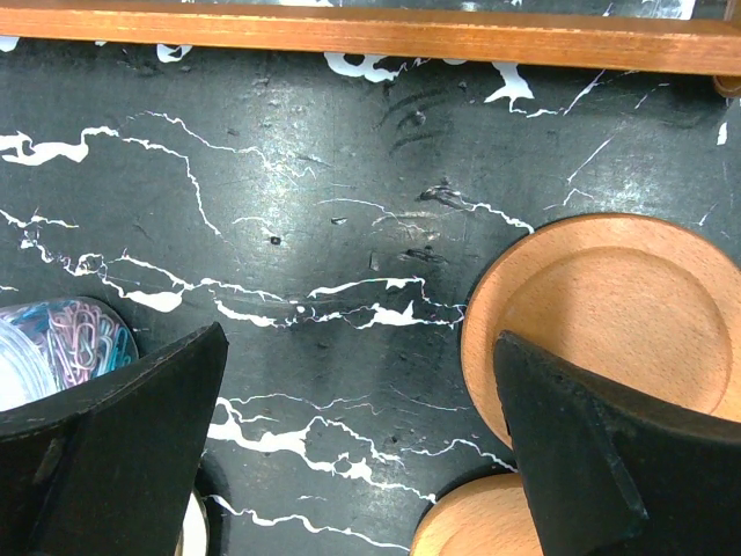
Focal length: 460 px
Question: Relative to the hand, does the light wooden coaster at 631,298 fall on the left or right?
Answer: right

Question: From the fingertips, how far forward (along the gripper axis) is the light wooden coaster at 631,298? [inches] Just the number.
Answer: 0.2

